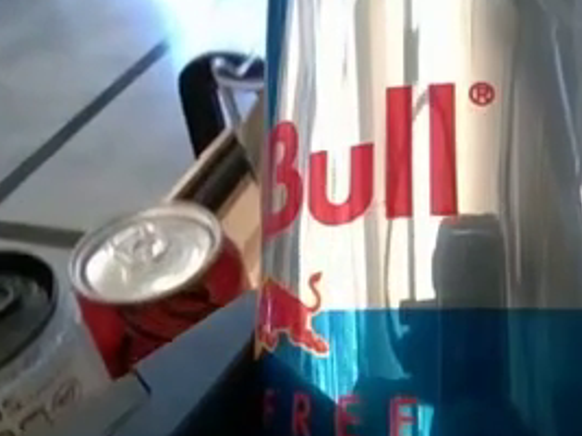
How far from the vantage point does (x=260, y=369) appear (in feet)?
0.270

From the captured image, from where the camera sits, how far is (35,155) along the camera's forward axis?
226.7 centimetres

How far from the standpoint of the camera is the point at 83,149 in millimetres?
2267

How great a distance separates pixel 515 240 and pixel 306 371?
25 mm

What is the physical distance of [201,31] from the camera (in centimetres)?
286.8

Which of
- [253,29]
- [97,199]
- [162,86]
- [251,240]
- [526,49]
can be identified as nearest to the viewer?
[526,49]

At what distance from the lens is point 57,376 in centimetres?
19.6

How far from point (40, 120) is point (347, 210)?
8.305 ft

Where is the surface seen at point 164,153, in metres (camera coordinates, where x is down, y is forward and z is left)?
(-0.194, 2.181, 0.369)

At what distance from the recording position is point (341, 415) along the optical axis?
70 mm

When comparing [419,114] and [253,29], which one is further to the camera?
[253,29]

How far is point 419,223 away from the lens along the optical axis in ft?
0.225

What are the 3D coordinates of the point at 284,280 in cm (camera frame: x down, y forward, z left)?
(0.7, 7.8, 0.0)

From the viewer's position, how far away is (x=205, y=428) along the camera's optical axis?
2.73 inches

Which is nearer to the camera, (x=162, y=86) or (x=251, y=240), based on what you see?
(x=251, y=240)

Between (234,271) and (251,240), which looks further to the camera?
(251,240)

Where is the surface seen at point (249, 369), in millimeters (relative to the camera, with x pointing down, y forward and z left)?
(17, 82, 4)

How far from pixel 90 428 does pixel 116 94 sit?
8.403ft

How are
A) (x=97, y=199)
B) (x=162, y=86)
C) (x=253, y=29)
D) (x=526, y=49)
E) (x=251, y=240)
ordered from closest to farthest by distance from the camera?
(x=526, y=49) → (x=251, y=240) → (x=97, y=199) → (x=162, y=86) → (x=253, y=29)

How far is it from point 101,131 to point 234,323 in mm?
2342

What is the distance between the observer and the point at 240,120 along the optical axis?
42.2 centimetres

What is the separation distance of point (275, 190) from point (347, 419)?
2.6cm
